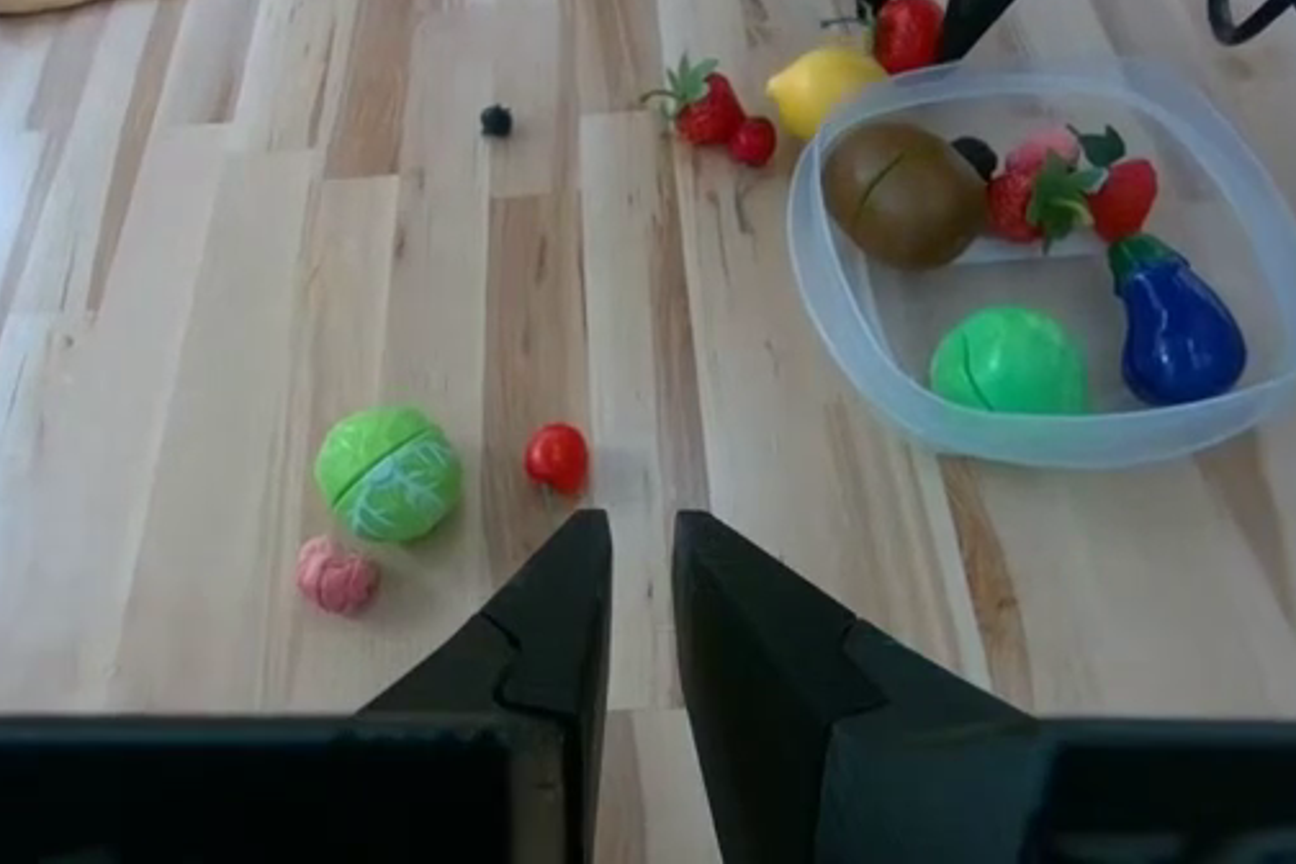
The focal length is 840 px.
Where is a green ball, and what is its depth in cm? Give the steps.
Pixel: (1006, 361)
Opposite edges: (1008, 307), (1008, 412)
Span in the image = 412 - 307 = 105 px
Physical span ≈ 3.9 cm
Distance from the camera = focal length × physical span / span in the image = 840 × 3.9 / 105 = 31.2 cm
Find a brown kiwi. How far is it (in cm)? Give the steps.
Pixel: (901, 191)
Opposite edges: (824, 194), (986, 194)
Span in the image = 986 - 824 = 162 px
Physical span ≈ 6.2 cm
Distance from the camera = focal length × physical span / span in the image = 840 × 6.2 / 162 = 32.1 cm
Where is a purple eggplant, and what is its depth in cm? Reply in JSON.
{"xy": [1173, 327], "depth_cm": 30.2}
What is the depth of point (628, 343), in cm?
34.5
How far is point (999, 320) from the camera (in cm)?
29.9
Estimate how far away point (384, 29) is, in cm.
44.1
